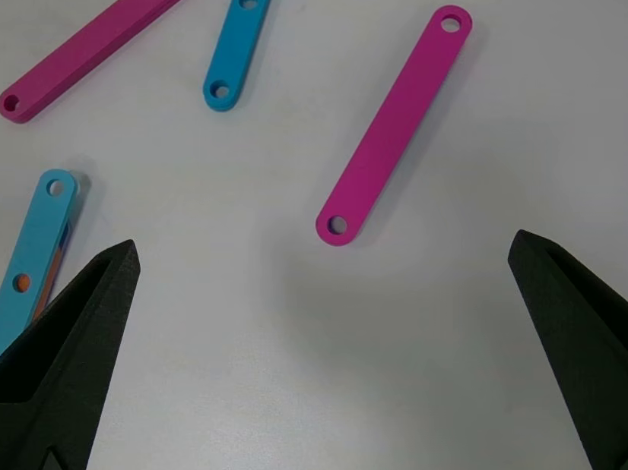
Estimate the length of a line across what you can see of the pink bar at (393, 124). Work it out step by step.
Physical span ≈ 2.0 cm
Edges: (375, 115), (412, 135)
Span in the image = √((412 − 375)² + (135 − 115)²) = 42 px
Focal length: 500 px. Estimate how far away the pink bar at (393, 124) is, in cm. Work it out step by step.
Depth = focal length × physical span / span in the image = 500 × 2.0 / 42 = 23.8 cm
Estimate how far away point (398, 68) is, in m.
0.247
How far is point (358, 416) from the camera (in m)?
0.225
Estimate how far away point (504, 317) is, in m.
0.225
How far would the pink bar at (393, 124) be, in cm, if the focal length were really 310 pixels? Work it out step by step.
Depth = focal length × physical span / span in the image = 310 × 2.0 / 42 = 14.8 cm
